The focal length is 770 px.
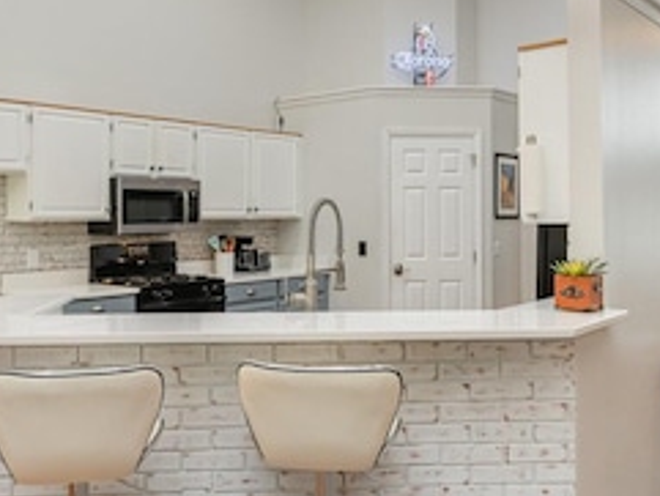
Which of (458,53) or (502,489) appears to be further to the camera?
(458,53)

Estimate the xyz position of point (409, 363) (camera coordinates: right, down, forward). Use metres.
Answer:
(0.26, 0.38, 2.58)

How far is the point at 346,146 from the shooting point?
21.1 feet

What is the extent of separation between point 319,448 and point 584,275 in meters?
1.23

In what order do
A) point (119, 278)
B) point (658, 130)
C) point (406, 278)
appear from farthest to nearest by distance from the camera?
point (406, 278)
point (119, 278)
point (658, 130)

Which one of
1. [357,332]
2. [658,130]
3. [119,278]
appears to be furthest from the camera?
[119,278]

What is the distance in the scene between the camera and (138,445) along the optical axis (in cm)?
209

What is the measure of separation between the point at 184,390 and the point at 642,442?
197 centimetres

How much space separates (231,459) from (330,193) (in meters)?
4.17

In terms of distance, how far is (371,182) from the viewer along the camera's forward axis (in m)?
6.31

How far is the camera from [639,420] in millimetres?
3255

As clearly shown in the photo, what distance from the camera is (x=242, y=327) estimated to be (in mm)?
2399

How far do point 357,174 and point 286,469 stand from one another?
13.9 feet

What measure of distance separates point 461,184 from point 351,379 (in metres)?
4.55

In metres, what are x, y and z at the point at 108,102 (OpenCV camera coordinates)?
(-1.62, -1.06, 5.44)

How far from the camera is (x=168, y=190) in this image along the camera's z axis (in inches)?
214

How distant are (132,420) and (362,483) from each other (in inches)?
35.3

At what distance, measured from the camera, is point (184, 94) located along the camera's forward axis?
5.97 meters

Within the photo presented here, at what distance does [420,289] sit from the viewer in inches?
251

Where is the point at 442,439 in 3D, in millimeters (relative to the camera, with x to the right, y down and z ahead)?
(368, 633, 2611)

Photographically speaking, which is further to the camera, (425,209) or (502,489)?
(425,209)

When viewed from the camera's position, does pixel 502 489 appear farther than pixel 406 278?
No

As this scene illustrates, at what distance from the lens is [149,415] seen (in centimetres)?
209
